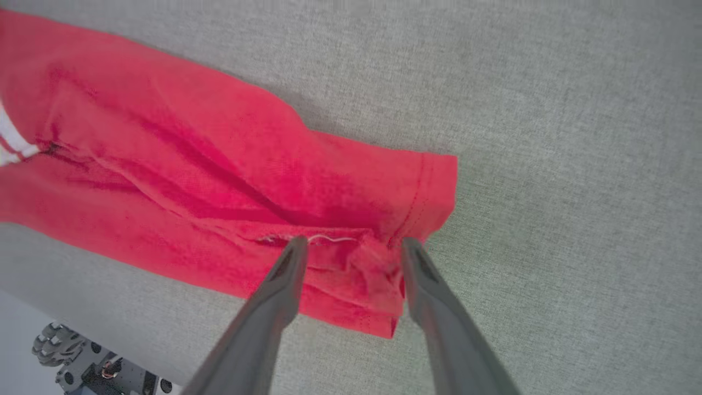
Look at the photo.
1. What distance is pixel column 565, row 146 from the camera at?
The camera is 140 mm from pixel column 565, row 146.
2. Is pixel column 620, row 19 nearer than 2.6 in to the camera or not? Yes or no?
No
